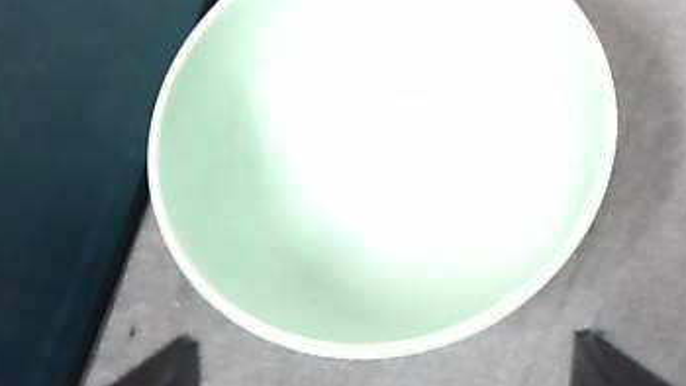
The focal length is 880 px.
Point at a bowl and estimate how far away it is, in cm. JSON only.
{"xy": [385, 134], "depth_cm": 31.6}
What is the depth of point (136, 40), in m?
0.345
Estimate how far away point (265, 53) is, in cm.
31.2
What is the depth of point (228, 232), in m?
0.284
